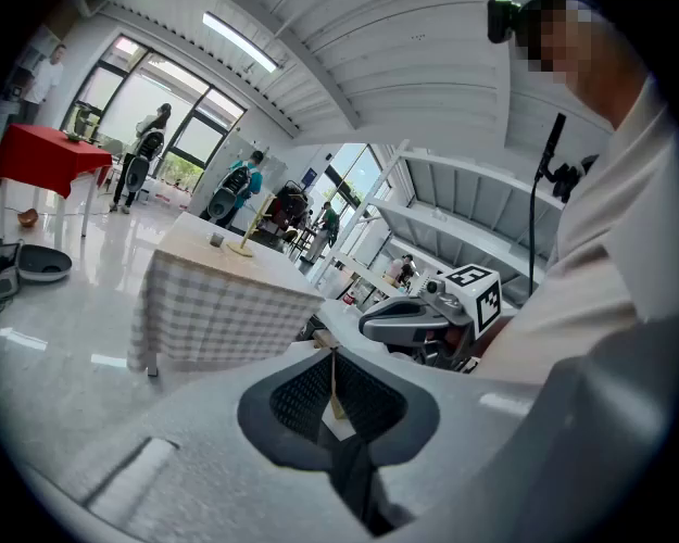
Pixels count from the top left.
I'd like the distance from the camera to the spot at pixel (264,167). I need it in cm.
=> roughly 290.2 cm
Estimate the camera's range to the spot at pixel (195,250). I need it in cm.
=> roughly 49.9 cm
How far back from the lens is the spot at pixel (473,247) in cm?
=> roughly 70.3 cm
How much further from the lens than the spot at pixel (438,304) is the spot at pixel (424,176) in cm?
=> roughly 86.4 cm
Give the depth of the spot at pixel (414,299) relative to the camera. I need it in cm.
=> roughly 22.7 cm
Depth to the spot at pixel (310,165), please. I need it in cm.
=> roughly 379.5 cm
